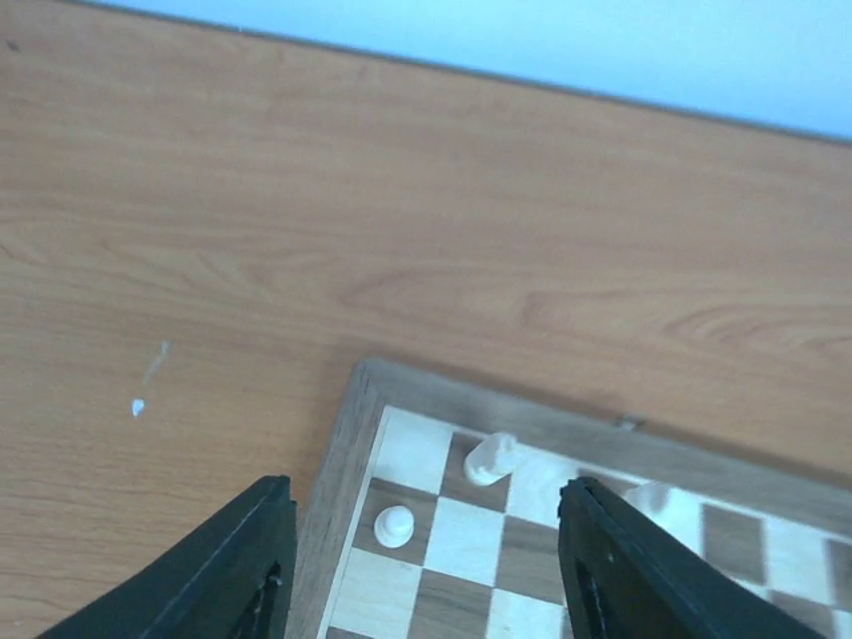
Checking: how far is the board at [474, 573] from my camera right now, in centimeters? 21.5
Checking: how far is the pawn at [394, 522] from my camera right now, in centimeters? 20.7
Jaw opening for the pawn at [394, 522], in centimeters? 1.6
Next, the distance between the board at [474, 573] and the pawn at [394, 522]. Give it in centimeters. 4.2
